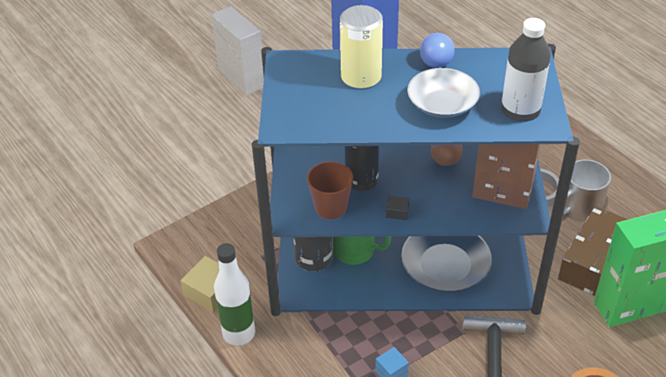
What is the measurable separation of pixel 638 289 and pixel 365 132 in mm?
586

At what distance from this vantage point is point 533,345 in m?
1.69

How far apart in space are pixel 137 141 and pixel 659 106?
77.51 inches

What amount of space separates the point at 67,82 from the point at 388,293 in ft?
7.76

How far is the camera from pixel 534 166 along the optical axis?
1549 millimetres

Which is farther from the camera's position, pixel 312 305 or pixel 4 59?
pixel 4 59

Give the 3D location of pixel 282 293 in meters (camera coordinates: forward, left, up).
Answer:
(1.774, 0.096, -0.198)

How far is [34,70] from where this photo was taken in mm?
3794

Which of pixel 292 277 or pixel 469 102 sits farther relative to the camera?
pixel 292 277

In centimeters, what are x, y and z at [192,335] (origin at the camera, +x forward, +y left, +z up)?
(287.1, 42.8, -45.0)

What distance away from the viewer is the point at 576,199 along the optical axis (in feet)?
6.08

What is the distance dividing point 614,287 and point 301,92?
2.133 ft

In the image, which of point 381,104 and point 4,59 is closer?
point 381,104

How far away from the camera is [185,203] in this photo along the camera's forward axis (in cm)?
326.1

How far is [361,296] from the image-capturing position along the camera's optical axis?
1.76 meters

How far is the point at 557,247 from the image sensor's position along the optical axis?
1.85m

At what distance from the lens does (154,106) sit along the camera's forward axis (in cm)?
362.2
